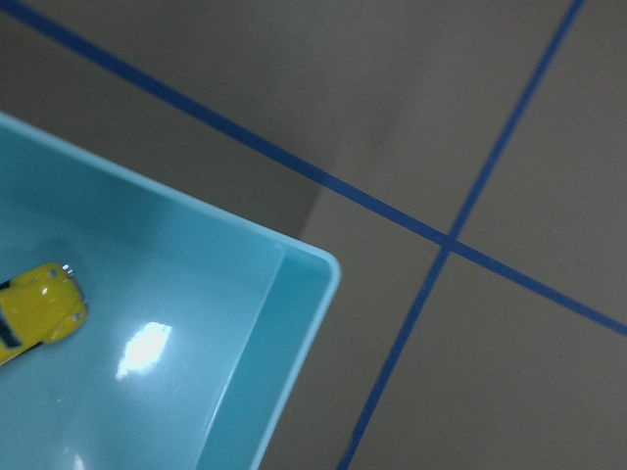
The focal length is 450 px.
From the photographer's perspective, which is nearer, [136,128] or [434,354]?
[136,128]

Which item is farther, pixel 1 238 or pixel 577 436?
pixel 577 436

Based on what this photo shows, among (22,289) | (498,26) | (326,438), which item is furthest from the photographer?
(326,438)

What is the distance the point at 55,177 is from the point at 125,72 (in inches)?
3.29

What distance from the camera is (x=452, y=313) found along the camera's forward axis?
390 millimetres

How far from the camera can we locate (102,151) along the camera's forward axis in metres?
0.307

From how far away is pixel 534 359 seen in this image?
1.367 feet

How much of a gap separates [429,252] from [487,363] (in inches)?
4.80

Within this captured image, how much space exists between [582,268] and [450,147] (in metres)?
0.176

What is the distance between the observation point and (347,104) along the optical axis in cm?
33.9

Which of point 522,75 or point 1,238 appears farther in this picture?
point 522,75

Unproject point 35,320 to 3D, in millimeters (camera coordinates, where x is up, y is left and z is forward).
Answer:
(-55, 176, 285)

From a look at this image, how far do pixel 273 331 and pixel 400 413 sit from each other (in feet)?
0.519

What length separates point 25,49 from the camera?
0.937ft

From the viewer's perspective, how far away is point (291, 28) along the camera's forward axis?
320mm

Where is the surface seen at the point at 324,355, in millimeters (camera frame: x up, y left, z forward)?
(-100, -9, 369)

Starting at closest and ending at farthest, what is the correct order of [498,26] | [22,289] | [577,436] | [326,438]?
[22,289] → [498,26] → [326,438] → [577,436]

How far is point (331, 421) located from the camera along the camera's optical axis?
0.380m

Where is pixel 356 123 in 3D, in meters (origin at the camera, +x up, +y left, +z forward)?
(0.083, -0.032, 0.344)

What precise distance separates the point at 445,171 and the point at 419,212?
0.129 ft

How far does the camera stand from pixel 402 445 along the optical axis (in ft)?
1.311

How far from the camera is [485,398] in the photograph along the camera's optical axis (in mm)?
412

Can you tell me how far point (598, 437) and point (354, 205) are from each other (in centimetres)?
35.2
